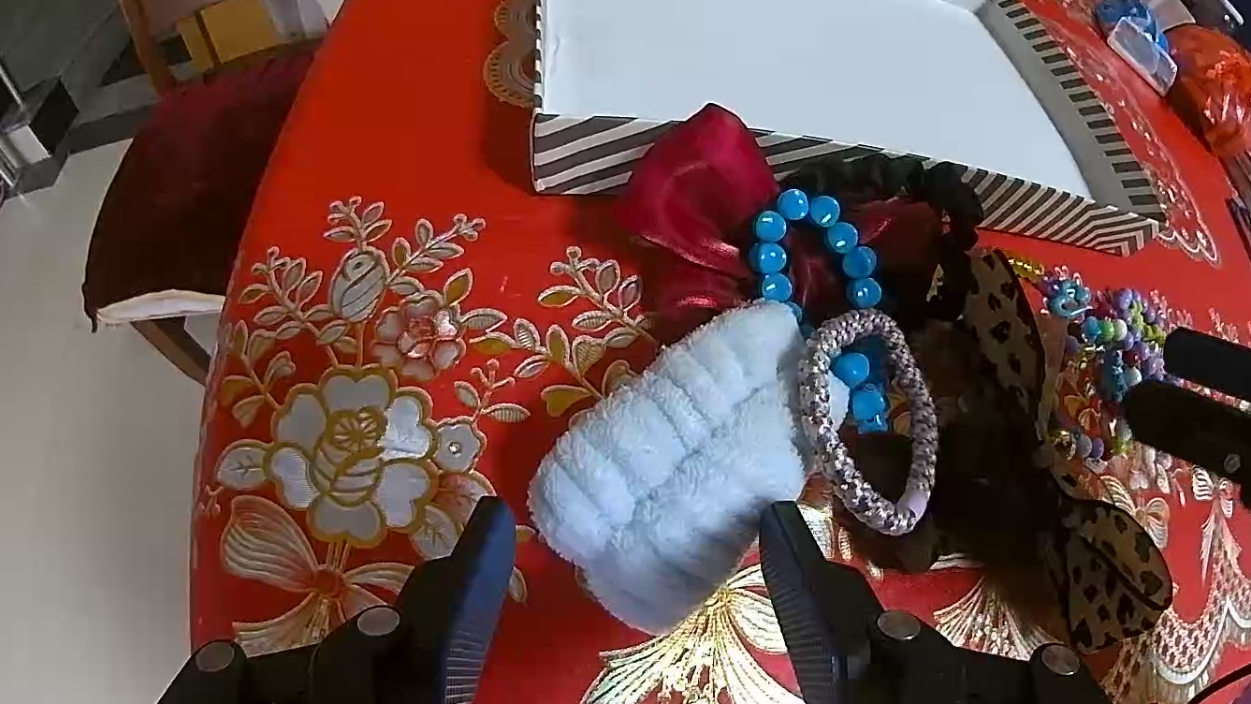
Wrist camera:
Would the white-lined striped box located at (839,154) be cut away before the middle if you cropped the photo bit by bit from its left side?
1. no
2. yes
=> 1.
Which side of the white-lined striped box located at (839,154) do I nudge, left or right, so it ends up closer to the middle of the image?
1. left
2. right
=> 2.
